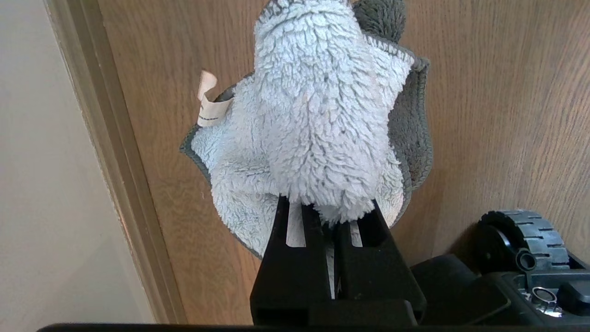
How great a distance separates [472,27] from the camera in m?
0.405

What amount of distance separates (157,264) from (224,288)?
0.142 meters

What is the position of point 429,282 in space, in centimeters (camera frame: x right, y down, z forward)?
(19.3, 15.8, 42.7)

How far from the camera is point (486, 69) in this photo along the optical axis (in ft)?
1.404

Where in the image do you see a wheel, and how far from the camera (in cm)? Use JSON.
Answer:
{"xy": [525, 237], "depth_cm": 42.2}

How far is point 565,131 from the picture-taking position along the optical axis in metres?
0.466

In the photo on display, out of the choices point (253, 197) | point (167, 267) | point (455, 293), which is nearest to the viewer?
point (253, 197)

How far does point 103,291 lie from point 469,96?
0.592 m

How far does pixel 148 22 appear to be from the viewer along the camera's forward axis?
1.308 feet

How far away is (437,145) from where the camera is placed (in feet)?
1.566

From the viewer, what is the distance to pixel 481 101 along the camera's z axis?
0.447 m

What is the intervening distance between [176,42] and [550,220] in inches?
26.88

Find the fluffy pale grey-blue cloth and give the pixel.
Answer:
(318, 115)

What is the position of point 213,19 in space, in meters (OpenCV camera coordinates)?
(-0.107, -0.202, 0.399)

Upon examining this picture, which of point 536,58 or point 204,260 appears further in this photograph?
point 204,260

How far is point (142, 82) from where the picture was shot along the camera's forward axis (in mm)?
430

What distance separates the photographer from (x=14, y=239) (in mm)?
286

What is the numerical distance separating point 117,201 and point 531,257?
0.554 m

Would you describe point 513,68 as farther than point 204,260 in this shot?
No
